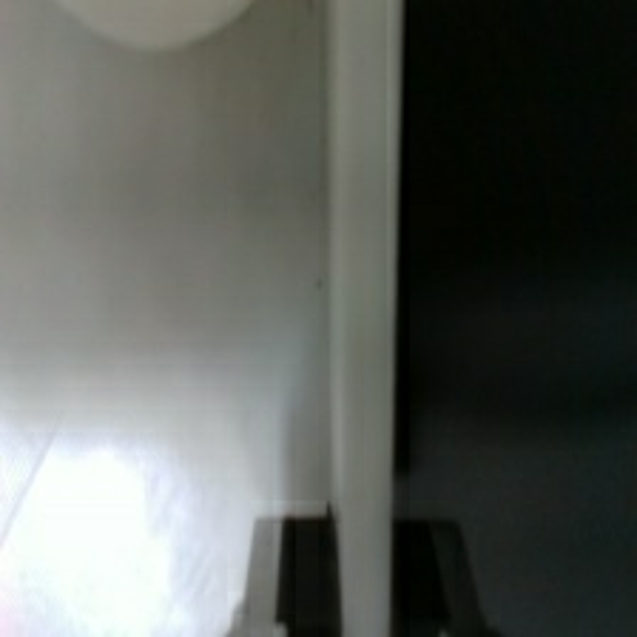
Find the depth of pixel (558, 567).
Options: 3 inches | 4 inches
4 inches
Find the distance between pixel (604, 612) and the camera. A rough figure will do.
4 inches
